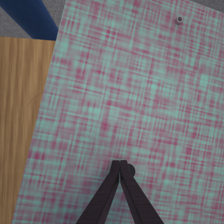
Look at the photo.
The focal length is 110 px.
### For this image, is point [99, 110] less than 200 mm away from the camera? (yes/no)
yes

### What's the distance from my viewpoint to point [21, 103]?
15.8 cm

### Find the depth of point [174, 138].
16.4 cm

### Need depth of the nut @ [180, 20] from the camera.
16.4 cm

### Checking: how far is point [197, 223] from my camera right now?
16.4 cm

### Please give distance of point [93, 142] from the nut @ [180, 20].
22.4 cm

